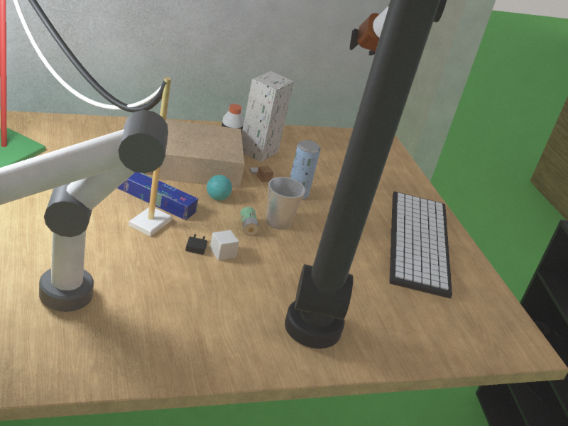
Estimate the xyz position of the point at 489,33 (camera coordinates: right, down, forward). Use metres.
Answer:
(1.702, -1.490, 6.251)

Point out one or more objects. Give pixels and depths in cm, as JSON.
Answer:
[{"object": "cup", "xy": [283, 205], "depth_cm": 159.4}, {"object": "plug", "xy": [196, 245], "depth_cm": 150.8}]

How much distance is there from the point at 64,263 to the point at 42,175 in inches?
7.53

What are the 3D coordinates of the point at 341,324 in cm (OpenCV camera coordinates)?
(10.4, 20.3, 136.8)

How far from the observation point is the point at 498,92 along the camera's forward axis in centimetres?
518.3

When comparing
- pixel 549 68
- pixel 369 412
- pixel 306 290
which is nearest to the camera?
pixel 306 290

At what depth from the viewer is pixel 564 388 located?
2241 millimetres

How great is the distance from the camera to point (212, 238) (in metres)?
1.516

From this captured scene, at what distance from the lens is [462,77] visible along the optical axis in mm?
2783

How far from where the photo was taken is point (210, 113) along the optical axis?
2.133 m

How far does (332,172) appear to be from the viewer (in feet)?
6.198

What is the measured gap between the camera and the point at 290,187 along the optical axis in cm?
165.0

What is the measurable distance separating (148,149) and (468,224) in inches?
108.76

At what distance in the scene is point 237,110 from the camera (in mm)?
1826

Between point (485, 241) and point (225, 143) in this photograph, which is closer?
point (225, 143)

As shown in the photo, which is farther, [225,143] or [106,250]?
[225,143]

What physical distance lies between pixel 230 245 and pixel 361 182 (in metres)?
0.429

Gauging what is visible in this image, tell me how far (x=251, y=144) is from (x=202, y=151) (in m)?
0.179
